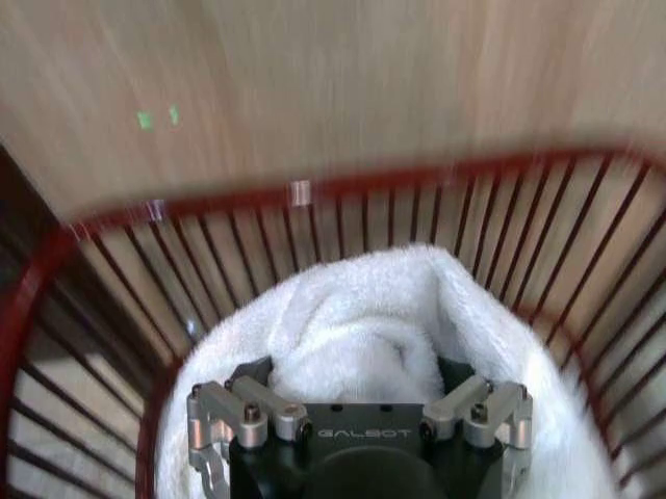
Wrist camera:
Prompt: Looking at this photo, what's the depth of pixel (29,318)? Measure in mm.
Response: Its depth is about 214 millimetres.

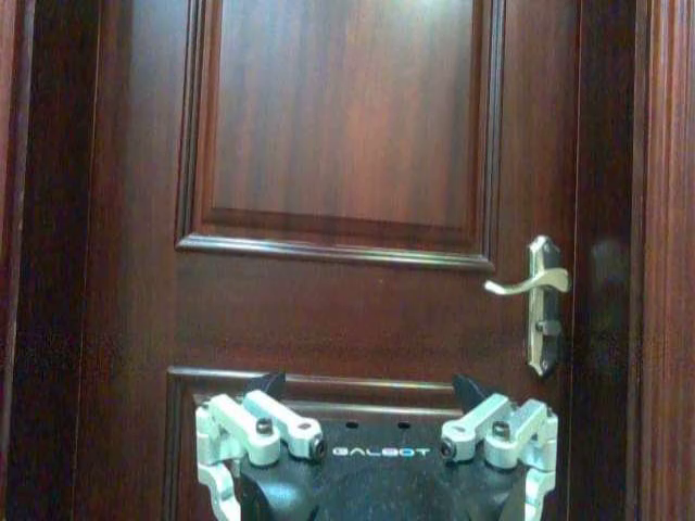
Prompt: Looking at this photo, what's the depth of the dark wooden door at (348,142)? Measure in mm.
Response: Its depth is about 491 millimetres.

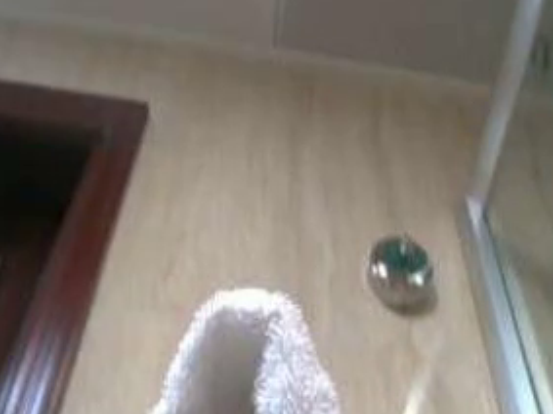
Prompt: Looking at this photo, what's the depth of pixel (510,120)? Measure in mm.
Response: Its depth is about 883 millimetres.

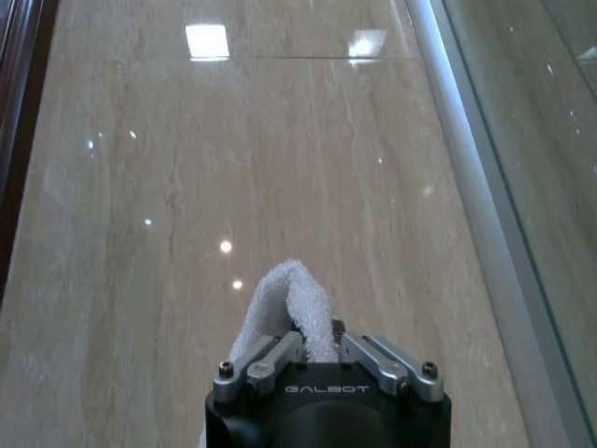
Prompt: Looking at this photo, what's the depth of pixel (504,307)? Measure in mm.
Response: Its depth is about 331 millimetres.

